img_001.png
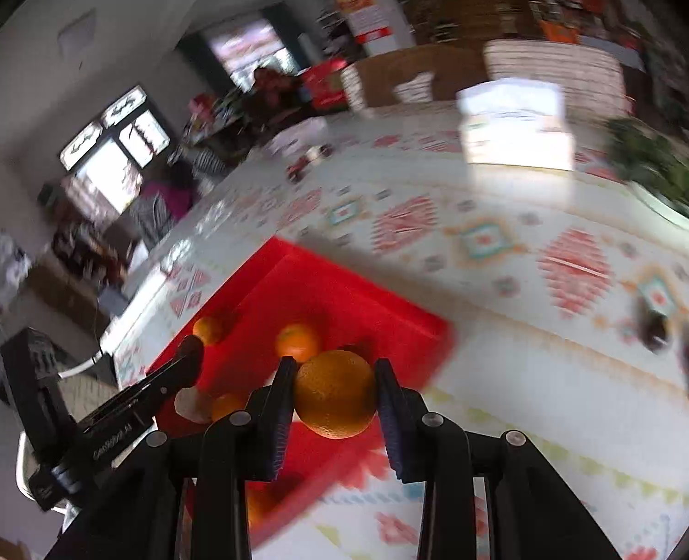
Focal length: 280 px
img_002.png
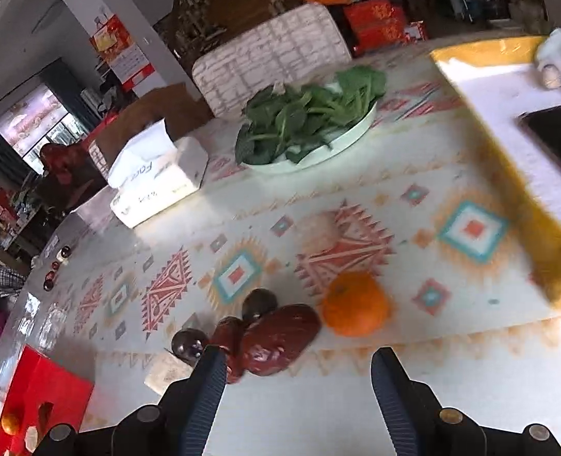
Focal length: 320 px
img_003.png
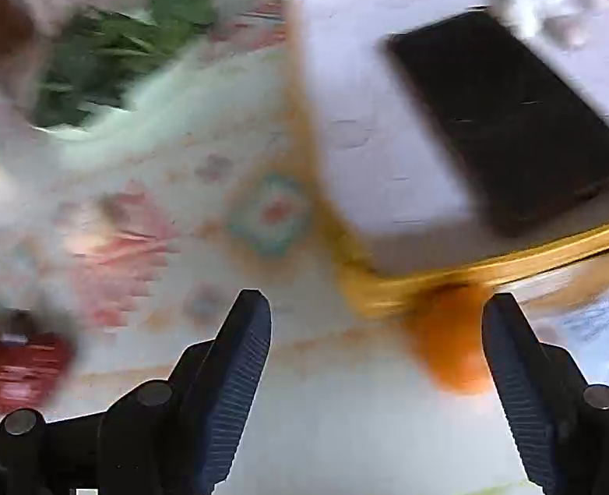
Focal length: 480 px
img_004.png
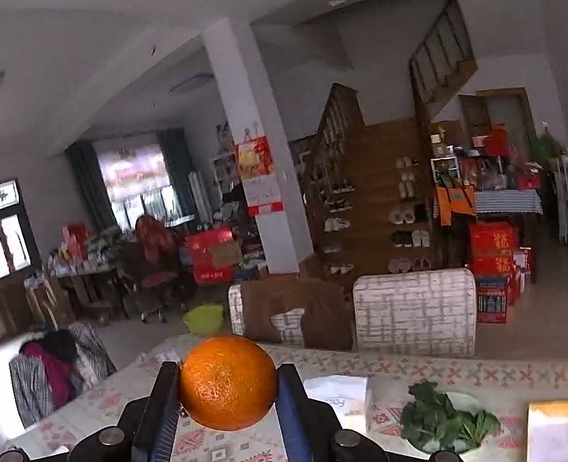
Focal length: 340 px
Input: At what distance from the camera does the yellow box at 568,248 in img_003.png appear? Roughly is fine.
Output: 5in.
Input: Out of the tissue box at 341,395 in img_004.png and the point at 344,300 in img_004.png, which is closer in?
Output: The tissue box at 341,395 in img_004.png.
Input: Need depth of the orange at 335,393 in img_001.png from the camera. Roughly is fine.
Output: 4in.
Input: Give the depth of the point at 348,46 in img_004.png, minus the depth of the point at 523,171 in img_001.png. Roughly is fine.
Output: 169in.
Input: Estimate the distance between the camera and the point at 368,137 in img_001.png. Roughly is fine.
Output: 20in.
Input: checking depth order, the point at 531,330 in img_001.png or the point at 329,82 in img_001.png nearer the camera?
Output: The point at 531,330 in img_001.png.
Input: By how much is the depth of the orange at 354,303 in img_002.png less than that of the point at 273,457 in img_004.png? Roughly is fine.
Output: 15in.
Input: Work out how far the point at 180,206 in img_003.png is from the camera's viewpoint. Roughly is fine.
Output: 10in.
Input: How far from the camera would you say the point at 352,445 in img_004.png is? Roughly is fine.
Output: 3in.
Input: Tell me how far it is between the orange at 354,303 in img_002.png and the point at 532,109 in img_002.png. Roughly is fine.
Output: 10in.
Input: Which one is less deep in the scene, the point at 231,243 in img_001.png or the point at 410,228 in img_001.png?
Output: The point at 410,228 in img_001.png.
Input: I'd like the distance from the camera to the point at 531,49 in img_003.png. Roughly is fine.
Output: 9in.
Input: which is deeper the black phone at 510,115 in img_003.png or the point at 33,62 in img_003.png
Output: The point at 33,62 in img_003.png.
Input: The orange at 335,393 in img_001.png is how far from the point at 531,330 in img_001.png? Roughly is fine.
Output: 6in.
